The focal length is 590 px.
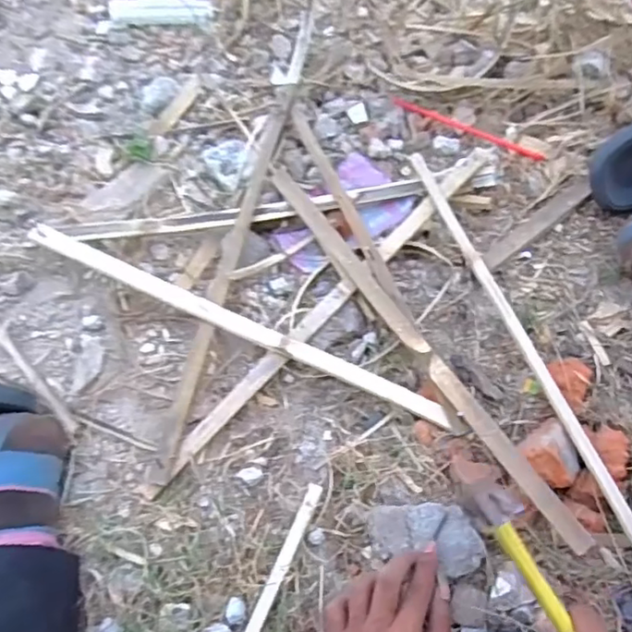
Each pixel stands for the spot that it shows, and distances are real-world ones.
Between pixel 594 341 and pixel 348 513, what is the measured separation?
0.292m

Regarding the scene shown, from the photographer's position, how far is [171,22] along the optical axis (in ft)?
2.942

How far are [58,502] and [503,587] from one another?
417 millimetres

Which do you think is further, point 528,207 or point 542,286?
point 528,207

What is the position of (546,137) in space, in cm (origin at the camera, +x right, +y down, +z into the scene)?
(27.9, -20.7, 69.8)

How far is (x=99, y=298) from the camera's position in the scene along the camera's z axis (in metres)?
0.713

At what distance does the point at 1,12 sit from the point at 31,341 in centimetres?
50.1

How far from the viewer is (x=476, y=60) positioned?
29.86 inches

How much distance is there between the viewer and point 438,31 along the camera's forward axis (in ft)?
2.616

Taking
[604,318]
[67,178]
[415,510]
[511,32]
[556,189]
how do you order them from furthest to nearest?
[67,178], [511,32], [556,189], [604,318], [415,510]

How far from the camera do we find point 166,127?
2.712 ft

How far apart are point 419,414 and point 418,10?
1.852 feet

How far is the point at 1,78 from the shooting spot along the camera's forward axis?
2.937ft

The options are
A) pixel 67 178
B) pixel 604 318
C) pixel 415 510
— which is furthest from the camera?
pixel 67 178

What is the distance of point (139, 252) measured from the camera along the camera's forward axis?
739 mm

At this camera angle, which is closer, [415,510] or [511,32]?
[415,510]

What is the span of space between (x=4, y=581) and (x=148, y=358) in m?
0.252

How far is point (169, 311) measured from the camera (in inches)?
26.85

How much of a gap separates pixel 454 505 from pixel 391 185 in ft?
1.262

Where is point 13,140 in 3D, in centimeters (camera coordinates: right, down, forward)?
(-35.7, -20.3, 84.5)

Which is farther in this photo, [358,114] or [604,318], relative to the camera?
[358,114]

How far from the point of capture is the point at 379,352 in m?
0.597

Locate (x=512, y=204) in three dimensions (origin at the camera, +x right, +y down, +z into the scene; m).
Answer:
(0.231, -0.124, 0.673)
